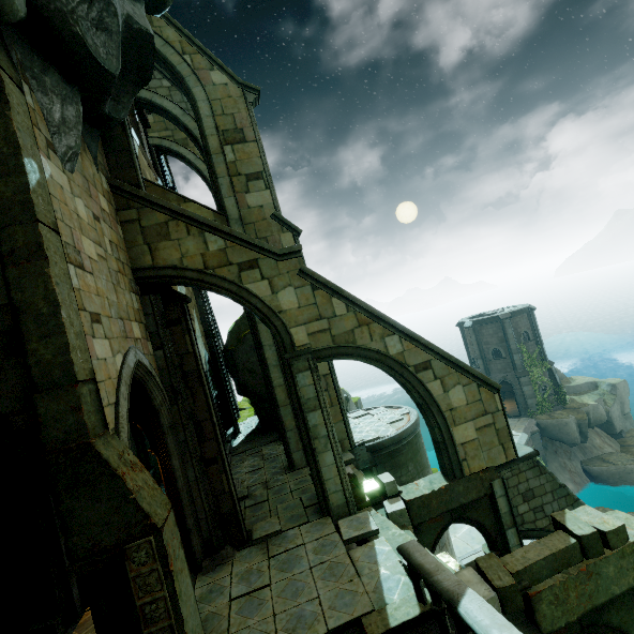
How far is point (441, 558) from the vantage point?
25.4 ft

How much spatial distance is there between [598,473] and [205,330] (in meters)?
32.5

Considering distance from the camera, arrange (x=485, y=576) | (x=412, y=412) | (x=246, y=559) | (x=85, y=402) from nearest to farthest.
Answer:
(x=85, y=402)
(x=485, y=576)
(x=246, y=559)
(x=412, y=412)

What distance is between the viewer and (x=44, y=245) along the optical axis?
4.99 meters

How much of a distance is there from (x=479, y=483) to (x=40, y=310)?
11.6 metres

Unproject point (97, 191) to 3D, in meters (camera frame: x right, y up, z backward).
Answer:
(-5.08, 2.92, -7.91)

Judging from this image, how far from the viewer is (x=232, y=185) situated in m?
13.9

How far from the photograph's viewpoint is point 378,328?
10177 mm

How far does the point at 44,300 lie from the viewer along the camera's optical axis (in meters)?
4.91

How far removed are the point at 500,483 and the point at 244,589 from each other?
782 cm

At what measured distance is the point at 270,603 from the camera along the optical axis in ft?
22.8

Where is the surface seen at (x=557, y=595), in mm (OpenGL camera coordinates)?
(4206, -4880, -6040)

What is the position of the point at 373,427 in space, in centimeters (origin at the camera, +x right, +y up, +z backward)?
(265, -523, -1621)

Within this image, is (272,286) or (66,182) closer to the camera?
(66,182)

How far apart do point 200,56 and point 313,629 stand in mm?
18787

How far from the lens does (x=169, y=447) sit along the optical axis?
867 centimetres

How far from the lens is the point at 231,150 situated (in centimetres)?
1404

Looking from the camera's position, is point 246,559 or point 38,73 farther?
point 246,559

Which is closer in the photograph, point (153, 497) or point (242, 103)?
point (153, 497)

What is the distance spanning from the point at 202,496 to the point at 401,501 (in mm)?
5435

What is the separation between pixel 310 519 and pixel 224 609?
3.04 meters

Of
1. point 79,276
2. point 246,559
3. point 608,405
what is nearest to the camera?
point 79,276

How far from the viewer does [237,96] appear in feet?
46.8
